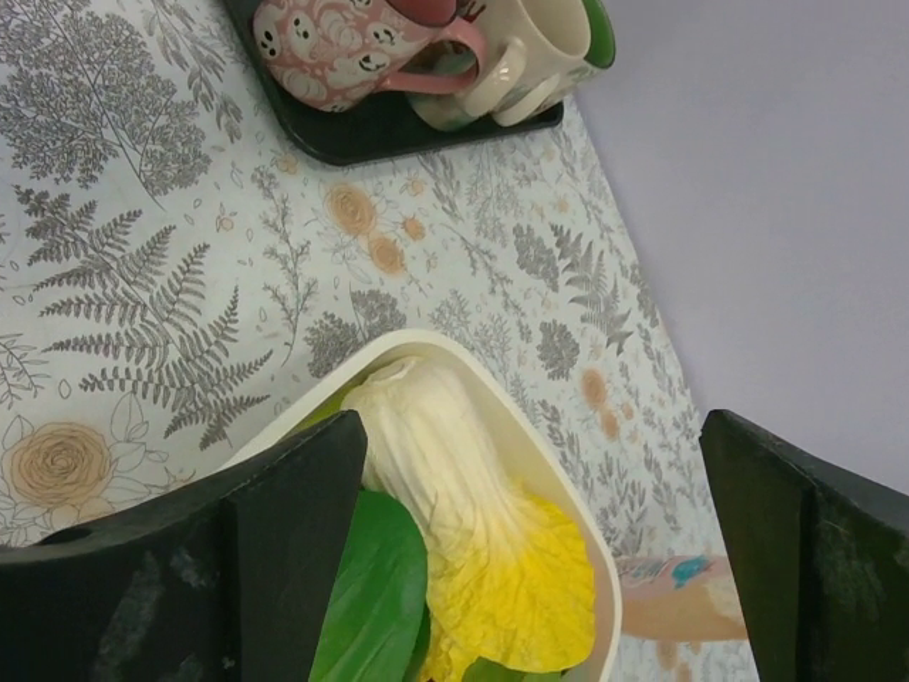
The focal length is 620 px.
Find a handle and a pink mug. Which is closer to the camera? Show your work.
Handle: at (523, 107), depth ≈ 51.2 cm
Pink mug: at (335, 43), depth ≈ 37.6 cm
Depths: 37.6 < 51.2
Answer: pink mug
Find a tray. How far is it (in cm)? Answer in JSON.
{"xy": [372, 134], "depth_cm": 46.8}
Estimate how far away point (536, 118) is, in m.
0.622
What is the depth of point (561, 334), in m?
0.589
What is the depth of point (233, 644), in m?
0.087
